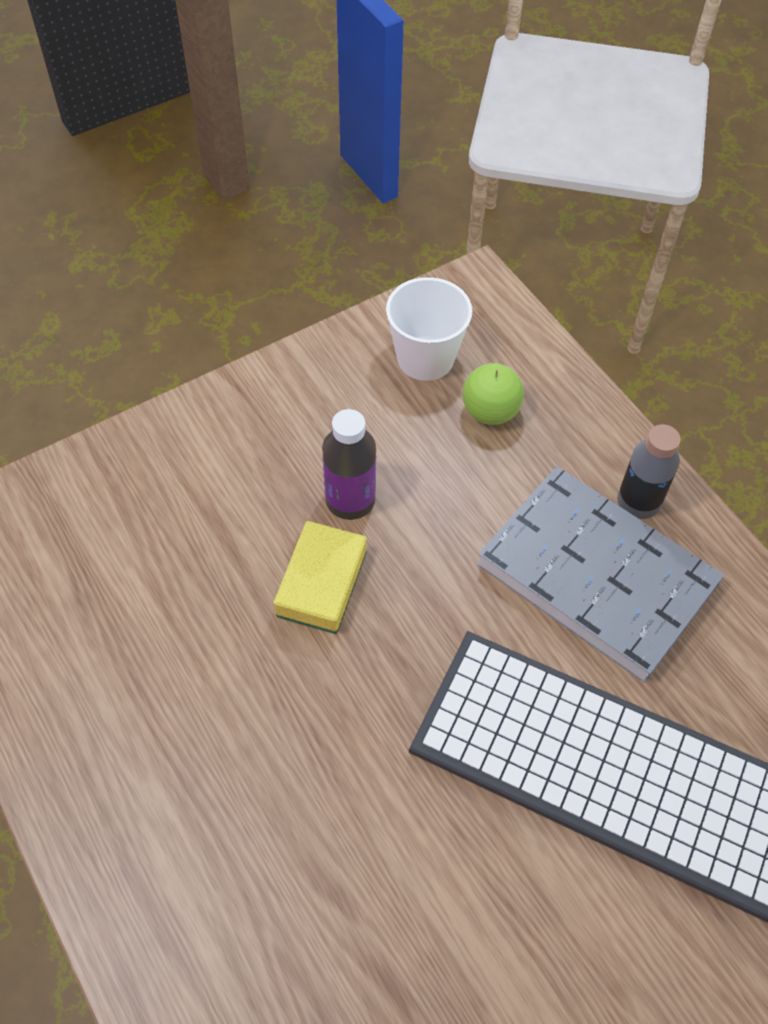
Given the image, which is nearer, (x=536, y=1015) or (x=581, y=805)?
(x=536, y=1015)

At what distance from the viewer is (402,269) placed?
2.551 metres

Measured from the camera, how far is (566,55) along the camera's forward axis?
224.4 centimetres

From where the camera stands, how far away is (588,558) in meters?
1.071

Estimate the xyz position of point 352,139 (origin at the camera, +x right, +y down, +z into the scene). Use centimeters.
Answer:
(-7.6, -89.7, 264.0)

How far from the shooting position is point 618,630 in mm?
1031

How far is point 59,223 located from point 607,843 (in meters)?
2.164

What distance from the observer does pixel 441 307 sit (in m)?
1.205

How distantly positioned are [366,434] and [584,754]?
35.4 centimetres

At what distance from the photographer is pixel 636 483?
1.078 metres

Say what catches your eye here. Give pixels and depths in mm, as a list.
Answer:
- keyboard (604, 770): 965 mm
- bottle (650, 472): 1054 mm

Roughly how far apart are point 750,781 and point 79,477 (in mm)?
716

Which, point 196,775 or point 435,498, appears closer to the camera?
point 196,775

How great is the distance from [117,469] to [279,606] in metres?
0.250

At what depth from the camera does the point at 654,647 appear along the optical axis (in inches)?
40.23

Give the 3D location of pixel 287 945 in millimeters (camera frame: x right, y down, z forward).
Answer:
(-79, 357, 902)

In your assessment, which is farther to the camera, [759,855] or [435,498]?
[435,498]

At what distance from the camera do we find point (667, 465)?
1049 mm
